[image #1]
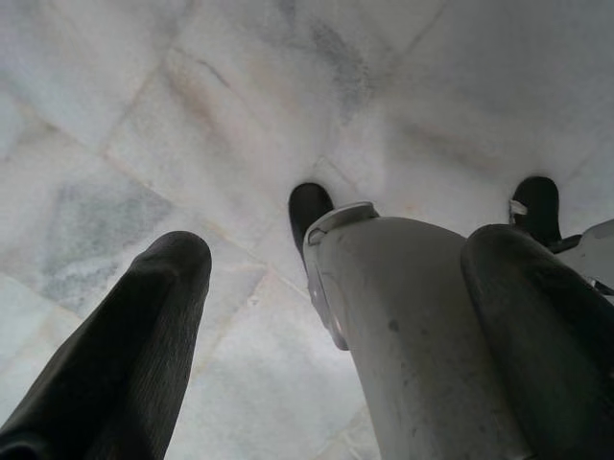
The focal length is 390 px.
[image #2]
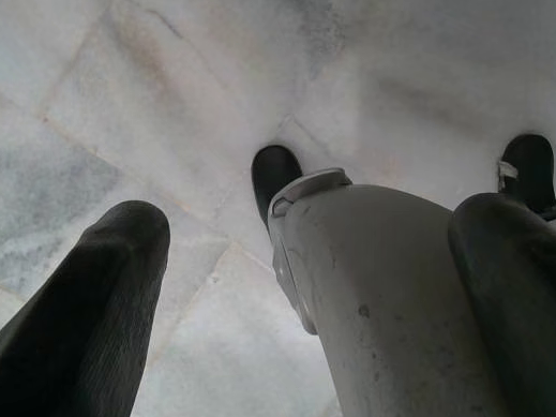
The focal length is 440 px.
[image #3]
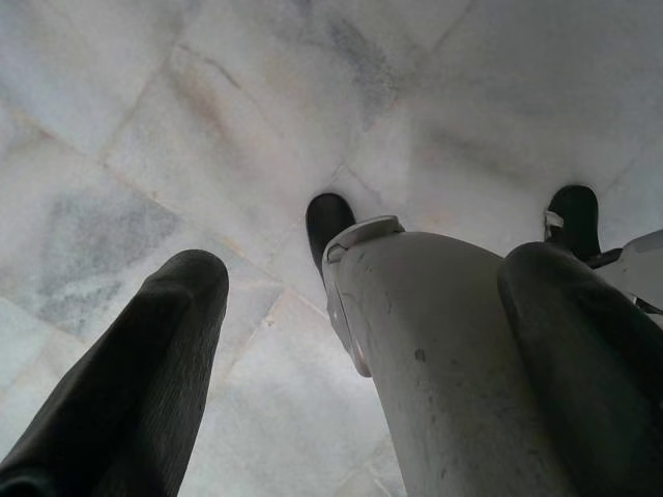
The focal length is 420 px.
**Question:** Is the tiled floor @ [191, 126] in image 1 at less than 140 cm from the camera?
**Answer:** Yes.

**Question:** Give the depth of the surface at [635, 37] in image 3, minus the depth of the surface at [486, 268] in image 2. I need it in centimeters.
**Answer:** 47.1 cm.

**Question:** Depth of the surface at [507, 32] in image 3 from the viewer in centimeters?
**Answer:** 54.7 cm.

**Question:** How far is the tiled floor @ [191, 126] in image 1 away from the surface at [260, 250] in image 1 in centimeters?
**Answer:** 20.6 cm.

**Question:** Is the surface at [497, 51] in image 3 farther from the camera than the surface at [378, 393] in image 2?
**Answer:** Yes.

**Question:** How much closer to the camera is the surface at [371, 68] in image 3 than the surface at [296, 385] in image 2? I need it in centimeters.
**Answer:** 8.4 cm.

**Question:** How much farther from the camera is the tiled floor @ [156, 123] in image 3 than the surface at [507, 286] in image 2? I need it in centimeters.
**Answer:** 47.4 cm.

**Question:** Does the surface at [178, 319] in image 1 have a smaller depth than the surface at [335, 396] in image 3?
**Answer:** Yes.

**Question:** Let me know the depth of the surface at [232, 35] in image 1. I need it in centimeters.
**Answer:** 54.0 cm.

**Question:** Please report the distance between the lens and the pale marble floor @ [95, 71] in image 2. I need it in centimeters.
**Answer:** 54.9 cm.

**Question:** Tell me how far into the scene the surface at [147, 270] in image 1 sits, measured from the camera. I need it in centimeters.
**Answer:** 7.6 cm.

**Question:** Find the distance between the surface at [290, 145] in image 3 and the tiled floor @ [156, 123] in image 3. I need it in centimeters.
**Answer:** 17.7 cm.

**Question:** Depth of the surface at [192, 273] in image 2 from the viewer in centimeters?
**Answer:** 59.9 cm.

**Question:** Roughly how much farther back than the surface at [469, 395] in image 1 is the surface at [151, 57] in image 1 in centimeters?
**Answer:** 45.9 cm.

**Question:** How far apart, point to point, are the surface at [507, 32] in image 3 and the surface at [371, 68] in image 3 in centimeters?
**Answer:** 18.5 cm.

